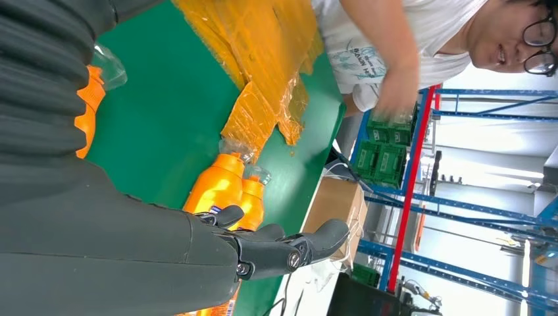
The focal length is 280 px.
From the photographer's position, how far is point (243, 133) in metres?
0.503

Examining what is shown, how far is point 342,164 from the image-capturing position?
832mm

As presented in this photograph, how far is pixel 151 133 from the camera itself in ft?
1.190

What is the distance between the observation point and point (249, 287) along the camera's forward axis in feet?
2.009

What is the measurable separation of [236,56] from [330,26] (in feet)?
1.132

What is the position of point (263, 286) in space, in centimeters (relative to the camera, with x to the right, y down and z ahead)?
(-3.4, 29.4, 66.0)

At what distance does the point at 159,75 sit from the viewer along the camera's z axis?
35.9cm

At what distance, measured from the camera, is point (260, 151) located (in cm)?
55.6

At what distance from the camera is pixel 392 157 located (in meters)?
2.428

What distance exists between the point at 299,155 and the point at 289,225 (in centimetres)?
17.8

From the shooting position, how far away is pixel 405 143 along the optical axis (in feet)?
8.287

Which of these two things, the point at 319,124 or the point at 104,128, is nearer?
the point at 104,128

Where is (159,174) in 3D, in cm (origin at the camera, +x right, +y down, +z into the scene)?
(-16.0, 1.8, 38.2)

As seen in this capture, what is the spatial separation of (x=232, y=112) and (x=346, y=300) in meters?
1.680

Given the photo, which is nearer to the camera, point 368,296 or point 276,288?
point 276,288

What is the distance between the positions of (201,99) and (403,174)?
228.2cm

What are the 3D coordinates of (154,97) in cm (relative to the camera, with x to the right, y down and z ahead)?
(-15.7, -8.1, 35.8)

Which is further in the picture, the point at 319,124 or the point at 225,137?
the point at 319,124

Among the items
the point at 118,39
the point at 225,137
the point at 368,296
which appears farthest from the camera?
the point at 368,296

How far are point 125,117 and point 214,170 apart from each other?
0.449 feet

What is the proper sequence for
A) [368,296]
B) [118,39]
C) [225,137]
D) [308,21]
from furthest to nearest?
[368,296], [308,21], [225,137], [118,39]

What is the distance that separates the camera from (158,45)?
0.352 metres

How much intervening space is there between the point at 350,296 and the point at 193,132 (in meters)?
1.714
